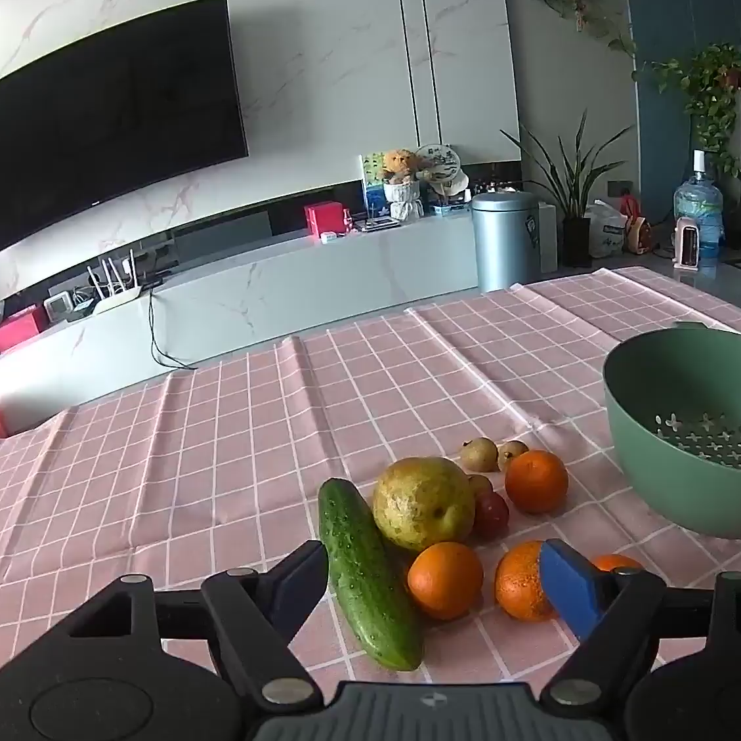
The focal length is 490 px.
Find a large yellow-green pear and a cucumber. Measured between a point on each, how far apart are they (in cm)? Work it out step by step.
Large yellow-green pear: pixel (424, 503), depth ~ 27.1 cm
Cucumber: pixel (369, 572), depth ~ 25.7 cm
Offset in the image plane ~ 4.7 cm
Depth offset = 27.1 - 25.7 = 1.4 cm
Straight-line distance = sqrt(offset in the image plane**2 + depth offset**2) = sqrt(4.7**2 + 1.4**2) = 4.9 cm
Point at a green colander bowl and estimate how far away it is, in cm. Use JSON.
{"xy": [726, 441], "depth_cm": 36.4}
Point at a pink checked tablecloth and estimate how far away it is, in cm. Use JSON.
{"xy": [169, 467], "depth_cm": 42.0}
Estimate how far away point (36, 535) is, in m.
0.35
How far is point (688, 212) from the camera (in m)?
2.07
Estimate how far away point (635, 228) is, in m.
2.14
